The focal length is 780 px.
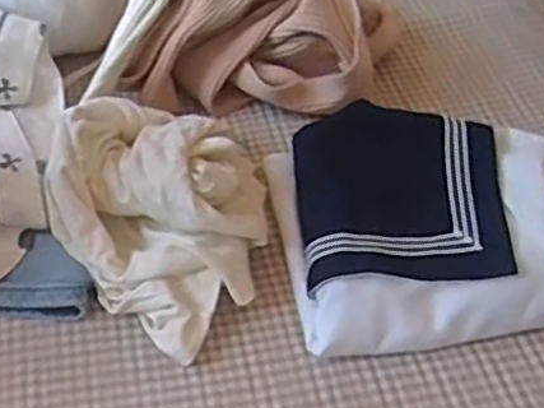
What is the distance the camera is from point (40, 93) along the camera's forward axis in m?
0.698

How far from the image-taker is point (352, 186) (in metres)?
0.664

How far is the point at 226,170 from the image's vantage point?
24.73 inches

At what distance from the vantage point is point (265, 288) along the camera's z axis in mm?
633

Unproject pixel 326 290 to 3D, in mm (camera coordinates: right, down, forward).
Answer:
(40, 65, 587)

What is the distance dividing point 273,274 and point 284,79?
0.212 m

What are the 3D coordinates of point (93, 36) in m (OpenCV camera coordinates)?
(-0.183, -0.170, 0.786)

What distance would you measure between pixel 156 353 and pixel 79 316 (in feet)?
0.230

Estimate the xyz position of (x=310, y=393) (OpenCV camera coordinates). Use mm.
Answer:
(27, 138, 565)

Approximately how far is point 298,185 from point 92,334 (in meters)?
0.217

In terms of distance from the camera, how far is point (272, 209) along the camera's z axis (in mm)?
679

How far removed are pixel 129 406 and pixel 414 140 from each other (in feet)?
1.070

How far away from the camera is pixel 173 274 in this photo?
58.5cm

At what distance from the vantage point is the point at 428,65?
834mm

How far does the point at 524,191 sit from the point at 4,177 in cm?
41.9

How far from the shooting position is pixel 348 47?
0.744 meters

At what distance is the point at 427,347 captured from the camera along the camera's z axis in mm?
588
